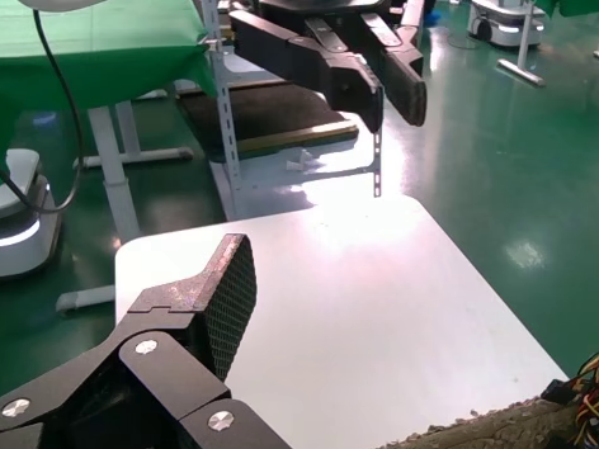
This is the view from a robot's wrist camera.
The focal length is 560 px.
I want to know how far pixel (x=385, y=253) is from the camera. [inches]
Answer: approx. 39.4 in
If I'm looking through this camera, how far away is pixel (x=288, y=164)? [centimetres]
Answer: approx. 182.0 cm
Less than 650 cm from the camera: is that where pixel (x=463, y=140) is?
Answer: yes
